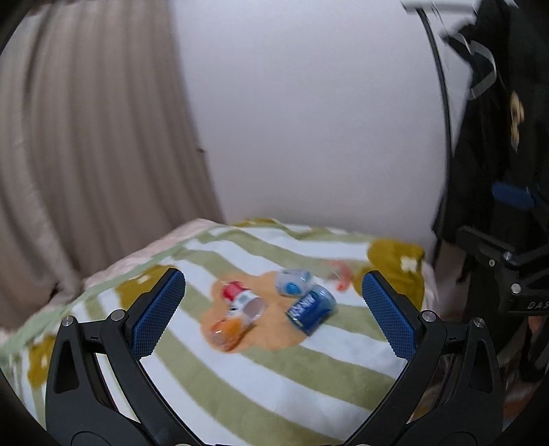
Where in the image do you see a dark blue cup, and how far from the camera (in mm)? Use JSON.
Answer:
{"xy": [311, 309], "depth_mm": 354}

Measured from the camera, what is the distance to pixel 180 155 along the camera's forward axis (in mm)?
1098

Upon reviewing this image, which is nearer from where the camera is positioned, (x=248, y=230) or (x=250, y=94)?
(x=248, y=230)

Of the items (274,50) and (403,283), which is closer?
(403,283)

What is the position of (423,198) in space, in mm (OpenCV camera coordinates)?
(495, -45, 572)

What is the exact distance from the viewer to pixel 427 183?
546mm

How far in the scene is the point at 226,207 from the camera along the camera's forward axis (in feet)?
3.956

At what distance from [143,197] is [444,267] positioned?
4.473 feet

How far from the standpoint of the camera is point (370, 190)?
2.238 feet

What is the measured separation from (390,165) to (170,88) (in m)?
1.193

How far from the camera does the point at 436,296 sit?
0.382 m

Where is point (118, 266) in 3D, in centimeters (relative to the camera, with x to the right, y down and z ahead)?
(-72.4, 25.3, 76.3)

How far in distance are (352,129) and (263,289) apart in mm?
565

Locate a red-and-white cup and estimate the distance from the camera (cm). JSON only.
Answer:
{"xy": [242, 299], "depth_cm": 41.6}

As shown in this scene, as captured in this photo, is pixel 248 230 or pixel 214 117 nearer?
pixel 248 230

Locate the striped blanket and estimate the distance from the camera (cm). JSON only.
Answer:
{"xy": [240, 384], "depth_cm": 27.1}

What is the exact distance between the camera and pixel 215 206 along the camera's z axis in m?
1.244

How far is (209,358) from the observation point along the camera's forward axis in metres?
0.333

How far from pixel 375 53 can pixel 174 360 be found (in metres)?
0.978

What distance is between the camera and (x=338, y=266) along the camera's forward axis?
17.74 inches
